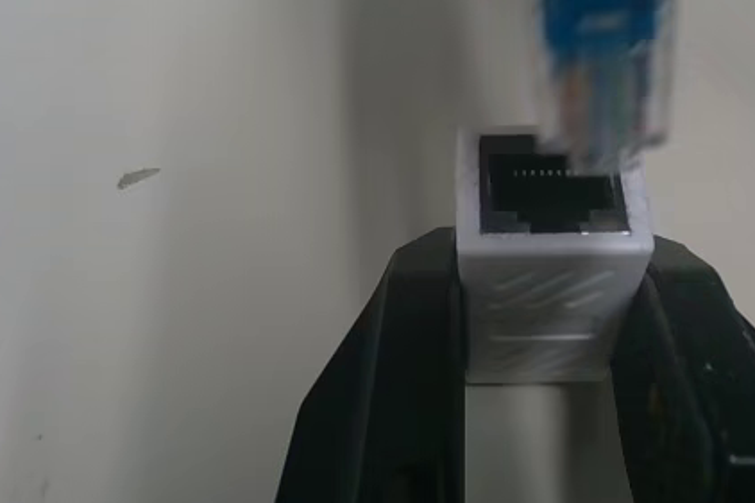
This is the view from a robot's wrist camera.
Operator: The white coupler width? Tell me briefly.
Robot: Around 0.020 m across.
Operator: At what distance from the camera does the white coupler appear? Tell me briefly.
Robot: Estimated at 0.073 m.
